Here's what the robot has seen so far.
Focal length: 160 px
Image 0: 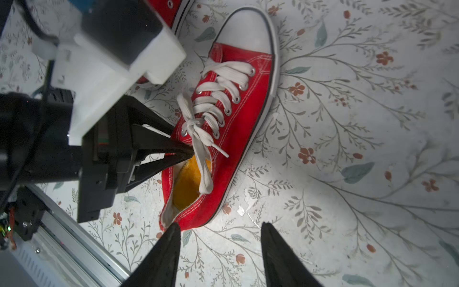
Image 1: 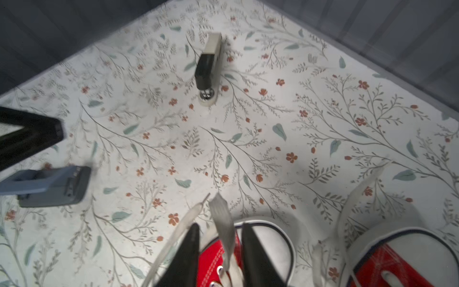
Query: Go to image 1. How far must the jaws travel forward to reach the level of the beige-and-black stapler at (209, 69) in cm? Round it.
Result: 22 cm
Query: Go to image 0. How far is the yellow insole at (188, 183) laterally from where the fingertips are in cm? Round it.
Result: Left by 4 cm
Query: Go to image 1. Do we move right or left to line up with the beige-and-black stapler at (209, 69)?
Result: Left
